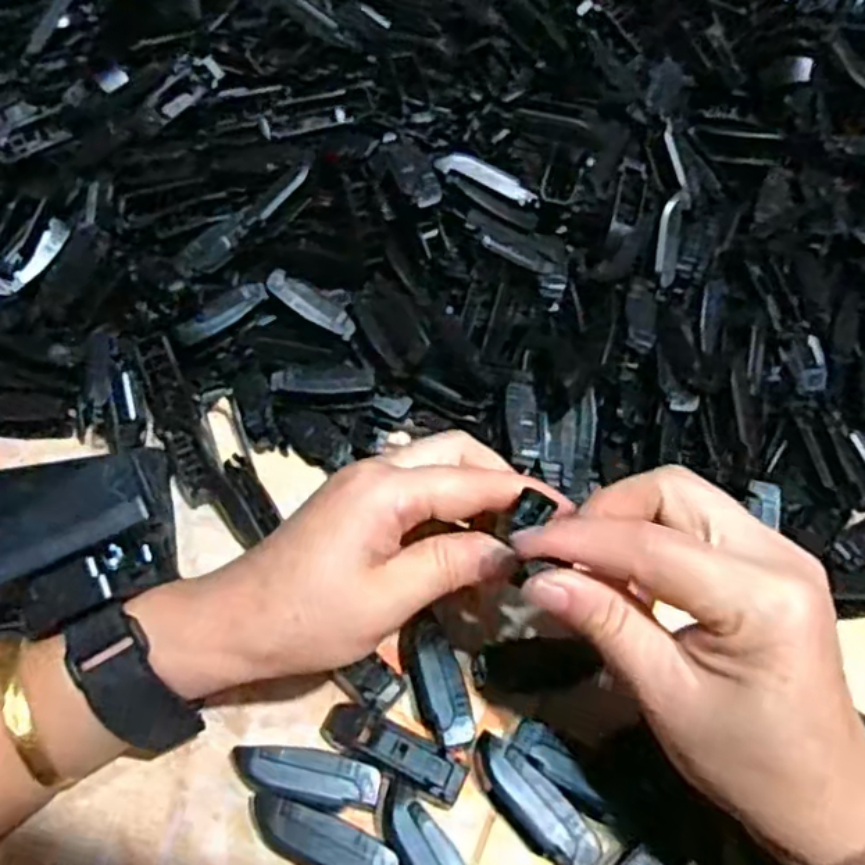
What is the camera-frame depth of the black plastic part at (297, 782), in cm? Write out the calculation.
Edge pixels: (232, 761), (381, 791)
Physical span across the view ≈ 5.7 cm
Apparent span = √((381 - 232)² + (791 - 761)²) = 152 px
Focal length ≈ 810 px
Depth = focal length × physical span / apparent span = 810 × 5.7 / 152 = 30.4 cm
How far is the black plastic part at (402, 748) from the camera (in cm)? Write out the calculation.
Edge pixels: (328, 715), (461, 787)
Physical span across the view ≈ 5.8 cm
Apparent span = √((461 - 328)² + (787 - 715)²) = 151 px
Depth = focal length × physical span / apparent span = 810 × 5.8 / 151 = 31.1 cm
